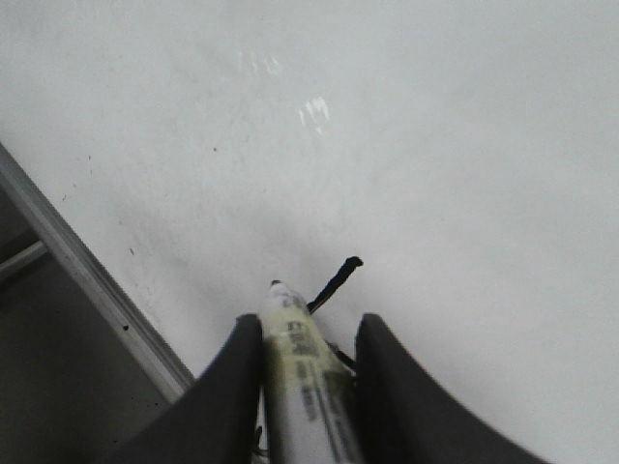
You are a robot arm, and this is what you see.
Does the camera see point (7,345) from a shorter distance than point (360,18)? Yes or no? Answer: No
What depth does the camera see point (465,257) at? [cm] Answer: Approximately 16.8 cm.
which one closer to camera, point (204,134) or point (520,379)? Answer: It's point (520,379).
How far does point (465,257) sit from point (204,134)? [cm] Answer: My estimate is 13.0 cm.
Find the depth of point (560,322). [cm] Answer: Somewhere near 15.5 cm.
How far is point (418,27) from where the picture was taken? [cm] Answer: Close to 17.4 cm.
